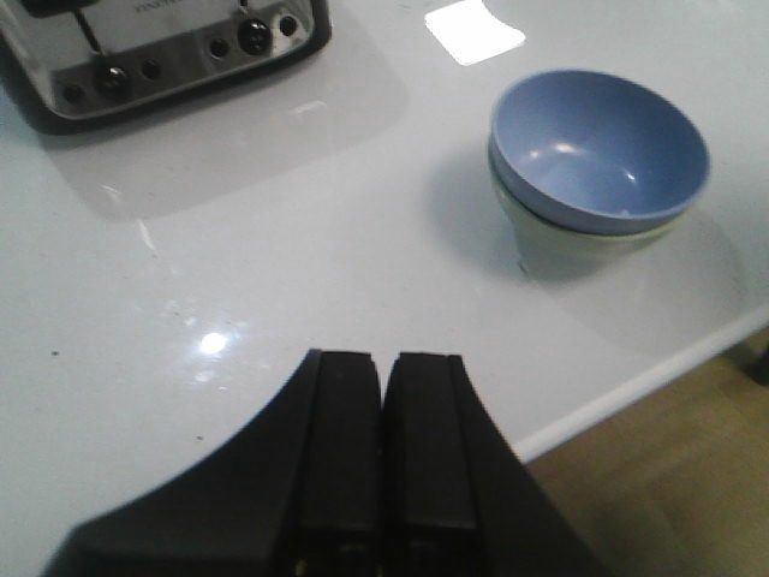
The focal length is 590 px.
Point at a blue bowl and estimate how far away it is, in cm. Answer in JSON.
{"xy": [591, 150], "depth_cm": 42.7}
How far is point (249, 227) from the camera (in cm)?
43.2
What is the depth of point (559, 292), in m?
0.390
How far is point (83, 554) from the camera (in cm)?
5.9
